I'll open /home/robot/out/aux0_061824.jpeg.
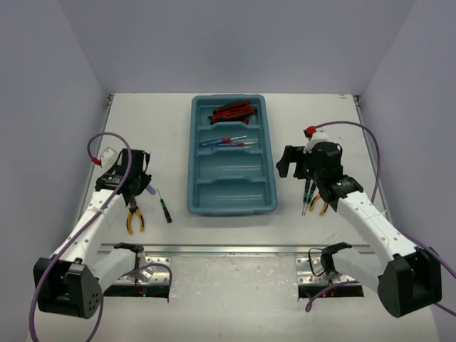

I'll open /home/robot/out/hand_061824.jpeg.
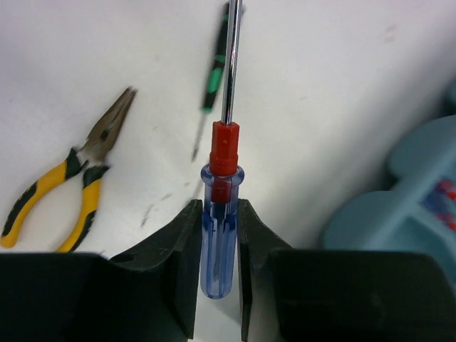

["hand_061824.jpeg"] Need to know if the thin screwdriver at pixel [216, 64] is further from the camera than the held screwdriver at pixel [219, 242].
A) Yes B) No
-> A
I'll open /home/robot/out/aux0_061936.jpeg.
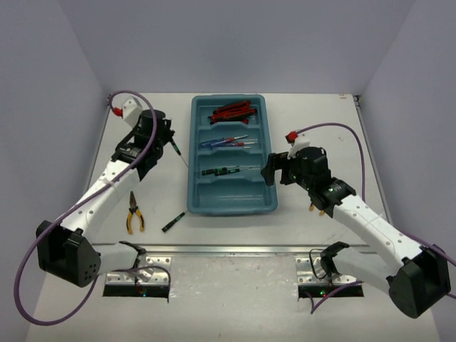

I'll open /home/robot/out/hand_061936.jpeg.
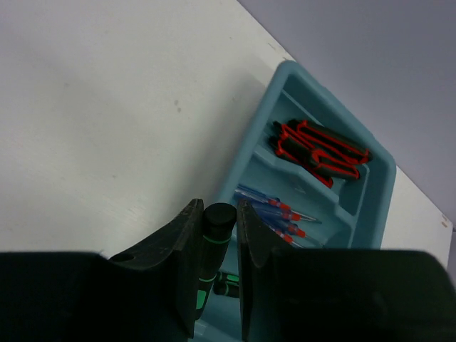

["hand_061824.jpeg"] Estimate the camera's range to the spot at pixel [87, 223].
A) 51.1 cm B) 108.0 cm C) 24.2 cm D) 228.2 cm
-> C
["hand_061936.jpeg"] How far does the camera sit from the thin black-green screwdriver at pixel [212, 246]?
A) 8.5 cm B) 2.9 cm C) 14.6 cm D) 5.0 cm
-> C
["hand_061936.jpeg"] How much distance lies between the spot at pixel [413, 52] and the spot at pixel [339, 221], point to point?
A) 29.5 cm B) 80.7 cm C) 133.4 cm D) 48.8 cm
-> A
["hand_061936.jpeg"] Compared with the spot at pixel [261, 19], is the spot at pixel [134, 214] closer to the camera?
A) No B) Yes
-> B
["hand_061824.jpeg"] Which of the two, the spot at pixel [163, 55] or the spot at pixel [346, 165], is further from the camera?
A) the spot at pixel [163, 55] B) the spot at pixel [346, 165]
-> B
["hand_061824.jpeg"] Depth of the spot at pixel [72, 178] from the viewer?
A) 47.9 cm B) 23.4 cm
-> B
